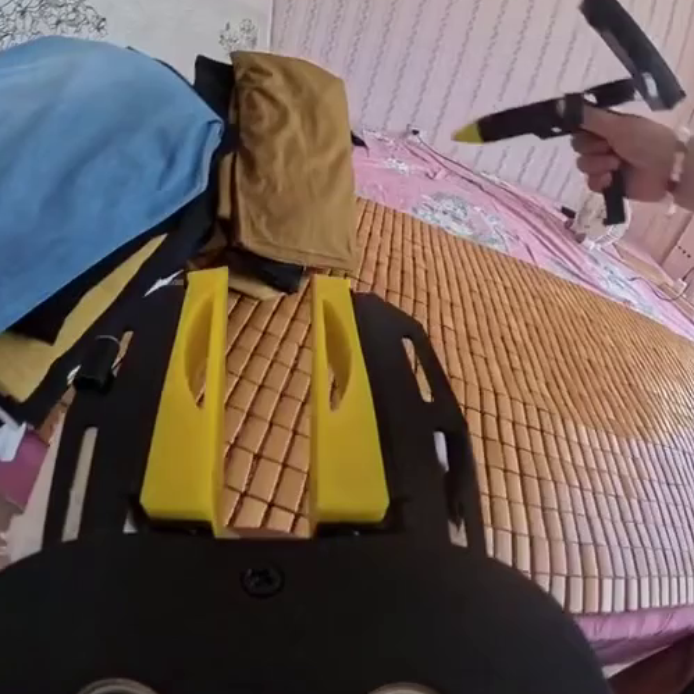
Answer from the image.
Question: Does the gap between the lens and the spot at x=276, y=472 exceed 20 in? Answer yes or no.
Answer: No

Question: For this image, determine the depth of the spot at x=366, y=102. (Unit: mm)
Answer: Looks like 1576 mm.

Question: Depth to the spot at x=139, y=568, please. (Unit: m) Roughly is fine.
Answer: Somewhere near 0.05 m.

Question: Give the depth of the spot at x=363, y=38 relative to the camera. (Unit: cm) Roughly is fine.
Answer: Depth: 139 cm.

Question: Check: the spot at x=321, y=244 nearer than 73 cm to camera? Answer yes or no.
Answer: Yes

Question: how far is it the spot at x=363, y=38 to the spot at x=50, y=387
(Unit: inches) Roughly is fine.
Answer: It's about 73 in.

